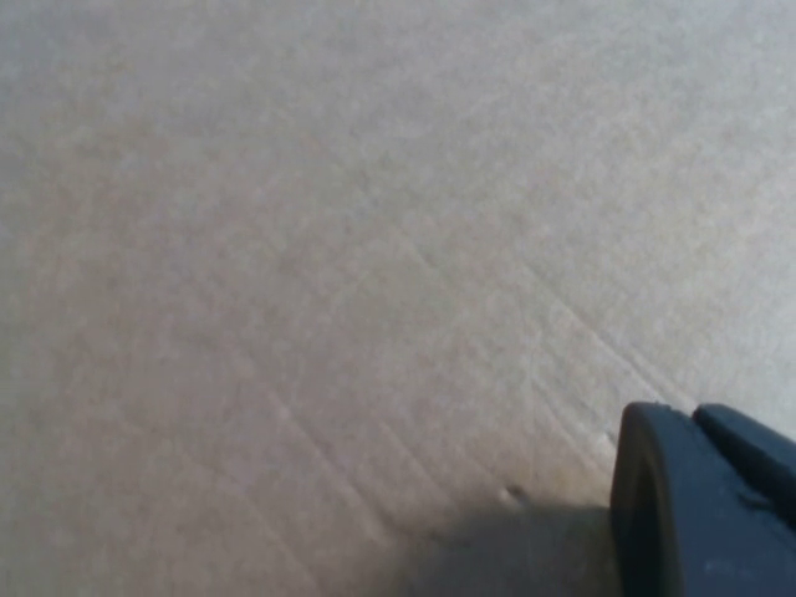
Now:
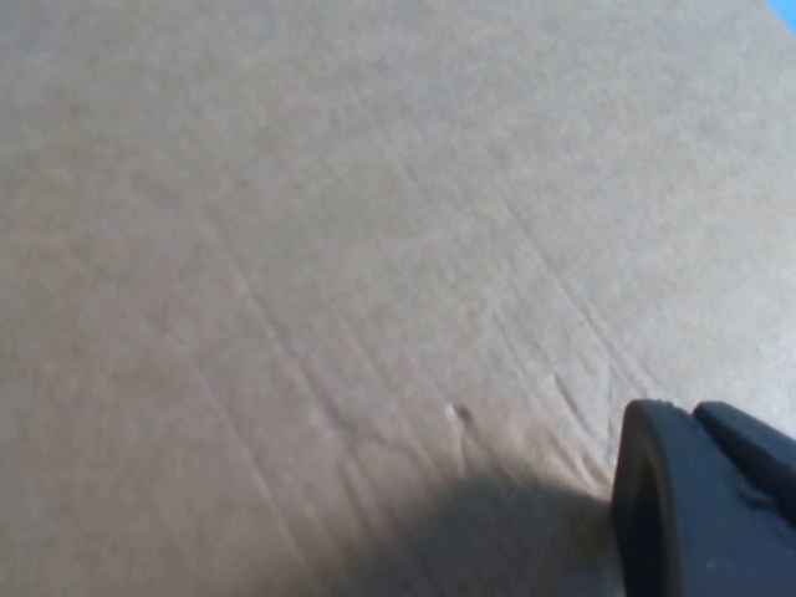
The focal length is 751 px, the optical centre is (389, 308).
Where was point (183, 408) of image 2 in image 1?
[245, 545]
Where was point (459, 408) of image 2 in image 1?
[513, 489]
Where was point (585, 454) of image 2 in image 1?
hidden
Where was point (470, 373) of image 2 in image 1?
[518, 450]
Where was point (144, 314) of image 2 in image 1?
[198, 461]
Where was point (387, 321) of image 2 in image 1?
[427, 415]
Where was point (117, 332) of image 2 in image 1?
[176, 484]
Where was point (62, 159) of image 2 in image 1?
[107, 331]
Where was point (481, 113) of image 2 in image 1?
[491, 182]
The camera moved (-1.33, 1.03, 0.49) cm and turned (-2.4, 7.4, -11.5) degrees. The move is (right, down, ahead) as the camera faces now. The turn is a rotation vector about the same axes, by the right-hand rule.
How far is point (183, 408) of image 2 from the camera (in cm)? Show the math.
Match in image 1: (245, 545)
Lens distortion: small
Corrected for the turn = (245, 545) rotated by (2.4, -7.4, 11.5) degrees = (101, 475)
Shift in x = 101 - 183 = -82 px
Pixels from centre = 101 - 389 = -288 px
Depth = (focal length * move right - pixels from centre * move ahead) / shift = (751 * (-1.33) - (-288) * 0.49) / (-82) = (-998.83 - (-141.12)) / (-82) = -857.71 / (-82) = 10.5 cm
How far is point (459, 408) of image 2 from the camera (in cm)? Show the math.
Match in image 1: (513, 489)
Lens distortion: small
Corrected for the turn = (513, 489) rotated by (2.4, -7.4, 11.5) degrees = (380, 466)
Shift in x = 380 - 459 = -79 px
Pixels from centre = 380 - 389 = -9 px
Depth = (focal length * move right - pixels from centre * move ahead) / shift = (751 * (-1.33) - (-9) * 0.49) / (-79) = (-998.83 - (-4.41)) / (-79) = -994.42 / (-79) = 12.6 cm
